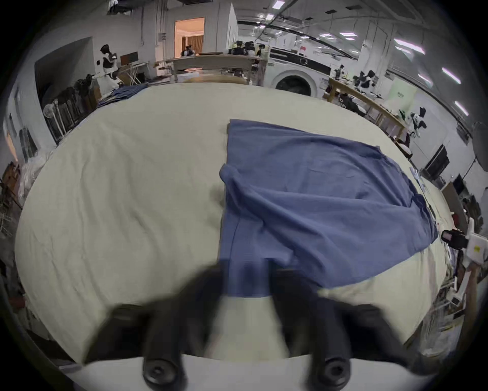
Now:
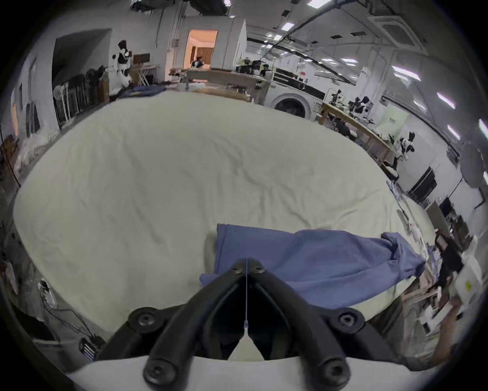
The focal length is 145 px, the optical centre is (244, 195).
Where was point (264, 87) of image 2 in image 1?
[261, 66]
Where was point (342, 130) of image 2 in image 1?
[351, 107]
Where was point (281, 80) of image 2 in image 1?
[279, 57]
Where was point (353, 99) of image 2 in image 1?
[357, 73]
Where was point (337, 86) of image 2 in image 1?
[338, 62]
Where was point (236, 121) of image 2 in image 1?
[225, 111]
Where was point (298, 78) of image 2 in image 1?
[298, 53]
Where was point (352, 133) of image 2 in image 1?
[360, 109]
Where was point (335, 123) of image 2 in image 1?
[342, 99]
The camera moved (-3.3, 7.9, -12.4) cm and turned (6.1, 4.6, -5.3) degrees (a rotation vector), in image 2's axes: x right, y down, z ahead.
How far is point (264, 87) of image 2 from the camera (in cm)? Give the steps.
In image 1: (261, 66)
Lens distortion: too large to triangulate
Depth ≈ 115.5 cm
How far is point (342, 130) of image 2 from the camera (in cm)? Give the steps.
In image 1: (351, 107)
Lens distortion: too large to triangulate
Depth ≈ 329.2 cm
